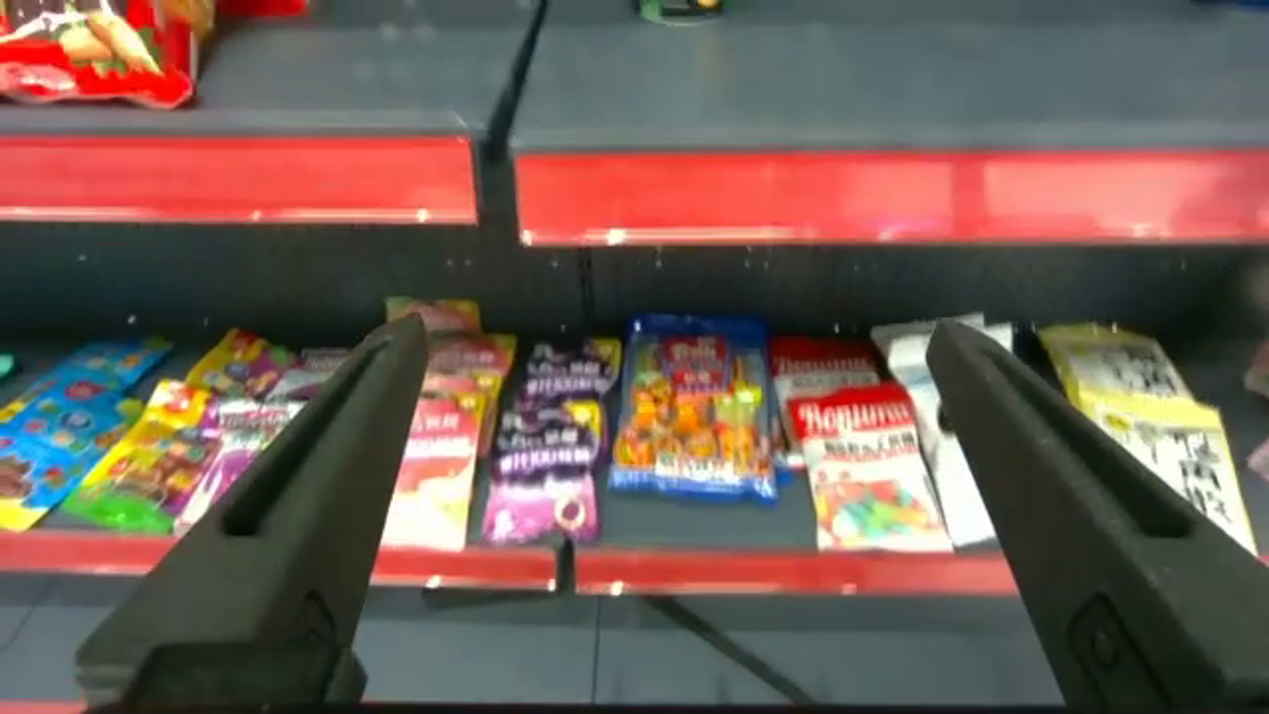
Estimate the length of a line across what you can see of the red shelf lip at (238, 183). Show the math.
Physical span ≈ 4.1 cm
Endpoints: (238, 137), (238, 223)
Span in pixels = 223 − 137 = 86 px
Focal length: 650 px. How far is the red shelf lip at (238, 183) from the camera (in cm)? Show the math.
Depth = focal length × physical span ÷ span in pixels = 650 × 4.1 ÷ 86 = 31.0 cm
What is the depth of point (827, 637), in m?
0.926
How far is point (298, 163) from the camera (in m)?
0.314
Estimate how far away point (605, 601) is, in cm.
95.8
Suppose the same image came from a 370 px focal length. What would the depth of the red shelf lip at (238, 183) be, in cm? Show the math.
Depth = focal length × physical span ÷ span in pixels = 370 × 4.1 ÷ 86 = 17.6 cm
